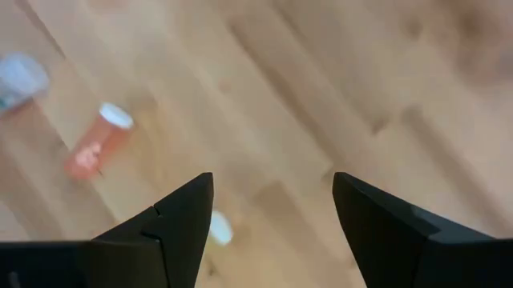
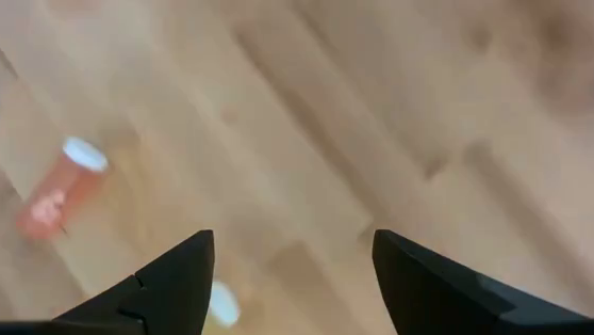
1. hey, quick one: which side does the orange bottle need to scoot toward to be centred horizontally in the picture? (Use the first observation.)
Right.
